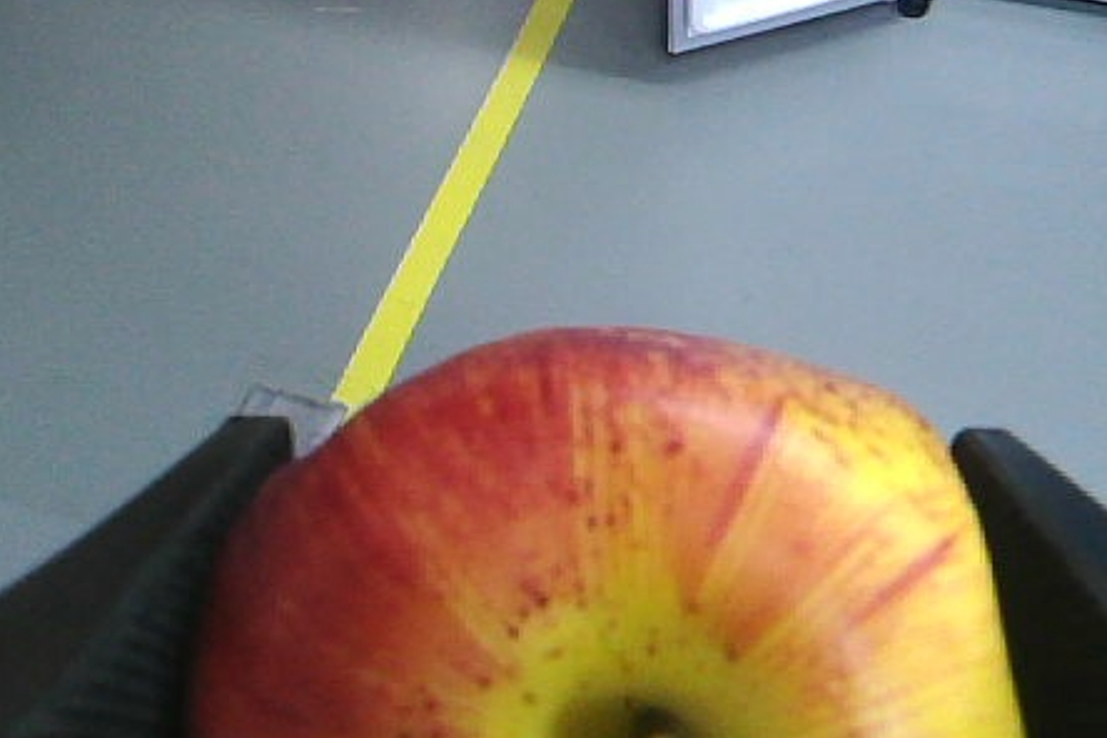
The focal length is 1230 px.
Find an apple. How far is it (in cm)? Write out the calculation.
Location: (614, 582)
Endpoints: (215, 585), (991, 585)
Span in pixels = 991 − 215 = 776 px
Actual span ≈ 6.1 cm
Distance = focal length × actual span / span in pixels = 1230 × 6.1 / 776 = 9.7 cm
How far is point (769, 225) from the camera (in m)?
1.544
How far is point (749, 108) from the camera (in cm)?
167.6
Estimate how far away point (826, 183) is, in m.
1.584
